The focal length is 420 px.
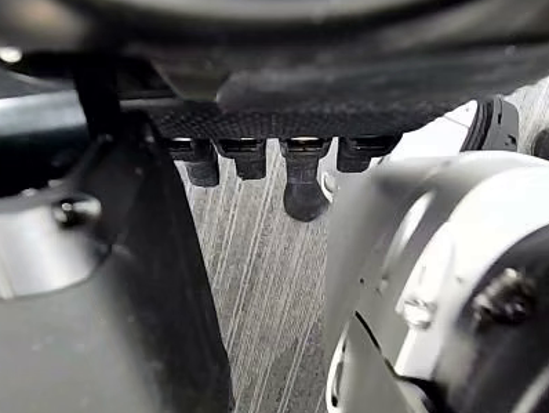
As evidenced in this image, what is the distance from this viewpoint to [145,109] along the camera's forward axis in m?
0.07

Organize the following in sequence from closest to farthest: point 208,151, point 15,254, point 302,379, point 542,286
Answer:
1. point 15,254
2. point 542,286
3. point 208,151
4. point 302,379

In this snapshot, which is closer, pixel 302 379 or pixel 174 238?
pixel 174 238

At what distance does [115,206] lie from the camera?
50mm

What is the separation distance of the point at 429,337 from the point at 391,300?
0.058ft

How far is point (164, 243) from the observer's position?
5.9 centimetres

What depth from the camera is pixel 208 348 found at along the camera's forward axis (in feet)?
0.23

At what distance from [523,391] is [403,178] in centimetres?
9.7

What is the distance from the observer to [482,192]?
0.358ft

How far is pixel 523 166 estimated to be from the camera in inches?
5.03

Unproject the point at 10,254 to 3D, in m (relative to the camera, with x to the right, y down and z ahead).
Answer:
(-0.028, 0.005, 0.043)

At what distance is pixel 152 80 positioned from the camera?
6.1cm

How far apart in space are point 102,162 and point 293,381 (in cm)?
70.9

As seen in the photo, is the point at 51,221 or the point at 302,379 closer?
the point at 51,221

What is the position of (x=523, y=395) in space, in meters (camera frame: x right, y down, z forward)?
(0.043, 0.033, 0.069)

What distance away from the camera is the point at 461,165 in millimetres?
136

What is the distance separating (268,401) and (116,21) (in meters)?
0.75

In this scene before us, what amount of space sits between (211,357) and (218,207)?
59.7cm

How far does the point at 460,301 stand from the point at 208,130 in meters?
0.07

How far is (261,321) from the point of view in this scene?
0.68 meters

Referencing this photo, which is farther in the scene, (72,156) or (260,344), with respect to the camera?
(260,344)

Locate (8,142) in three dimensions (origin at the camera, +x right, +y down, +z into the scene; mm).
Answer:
(-33, -8, 53)

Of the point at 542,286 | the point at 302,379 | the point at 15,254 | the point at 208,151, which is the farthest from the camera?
the point at 302,379
